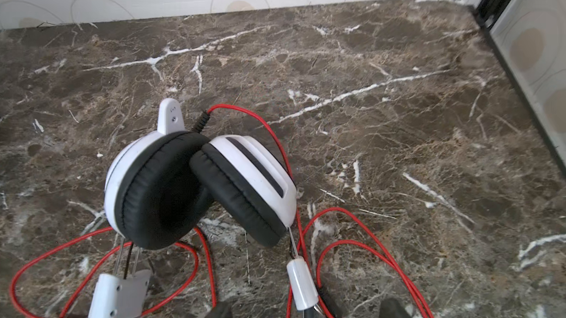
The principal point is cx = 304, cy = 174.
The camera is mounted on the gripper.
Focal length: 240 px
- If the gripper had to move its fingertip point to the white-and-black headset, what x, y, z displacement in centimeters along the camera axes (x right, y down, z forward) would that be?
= (-10.1, -5.4, 9.2)
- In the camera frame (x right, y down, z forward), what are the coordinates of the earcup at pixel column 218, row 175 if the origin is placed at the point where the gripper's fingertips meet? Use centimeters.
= (-6.1, -5.1, 7.2)
